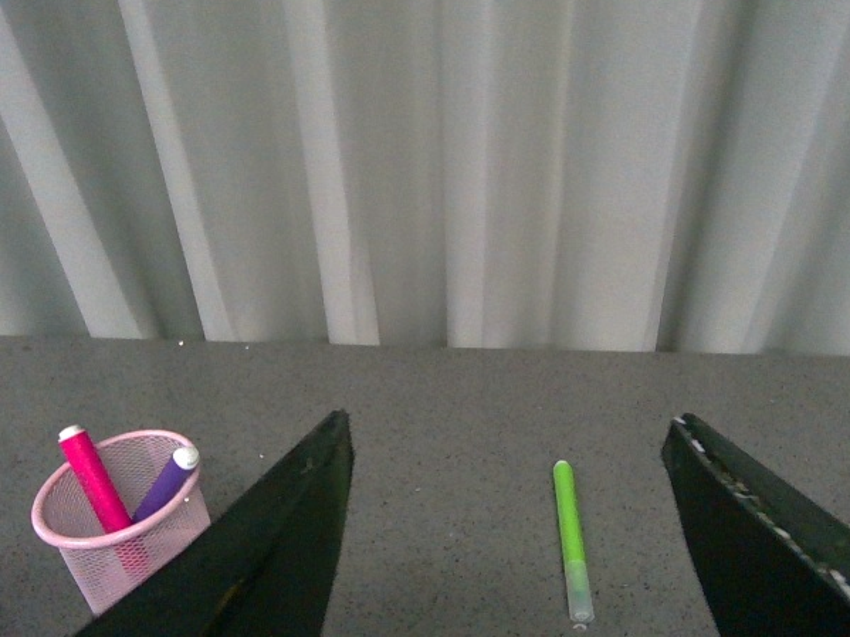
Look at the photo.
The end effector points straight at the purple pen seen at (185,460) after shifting 0.168 m left and 0.176 m down.
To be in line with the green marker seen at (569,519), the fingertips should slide 0.078 m right.
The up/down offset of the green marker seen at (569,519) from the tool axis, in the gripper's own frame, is 0.285 m down.
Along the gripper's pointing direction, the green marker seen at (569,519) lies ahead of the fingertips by 0.211 m.
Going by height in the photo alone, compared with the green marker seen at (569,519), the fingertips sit higher.
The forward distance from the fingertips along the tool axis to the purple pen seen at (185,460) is 0.164 m.
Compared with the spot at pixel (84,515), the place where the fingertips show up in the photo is higher.
